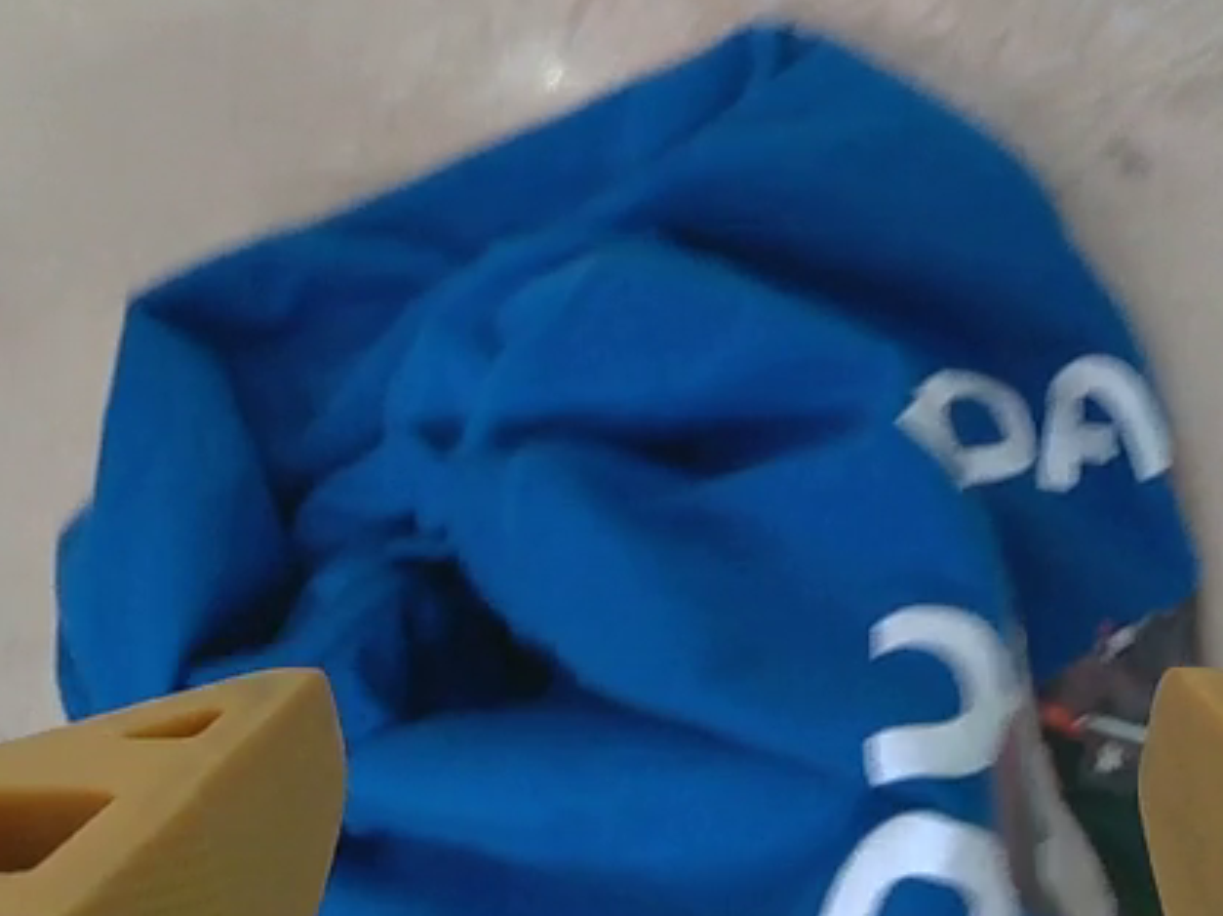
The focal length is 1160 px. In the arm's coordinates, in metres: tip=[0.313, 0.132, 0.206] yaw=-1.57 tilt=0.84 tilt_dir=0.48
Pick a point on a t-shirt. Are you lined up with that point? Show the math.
T-shirt: at (656, 583)
Going straight down, the gripper lands at: (1006, 675)
Offset right in the image ≈ -0.054 m
Offset up in the image ≈ 0.013 m
Image right, in the arm's axes = (cos(yaw), sin(yaw)) = (cos(-1.57), sin(-1.57)) = (0.001, -1.000)
Image up, in the arm's axes = (-sin(yaw), cos(yaw)) = (1.000, 0.001)
Move = offset right · image right + offset up · image up = -0.054 · (0.001, -1.000) + 0.013 · (1.000, 0.001) = (0.013, 0.054) m
Target = tip + move = (0.313, 0.132) + (0.013, 0.054) = (0.326, 0.186) m
Distance to move = √(0.013² + 0.054²) = 0.056 m
Lined up (within 0.02 m)? 0.056 ≥ 0.02, so no
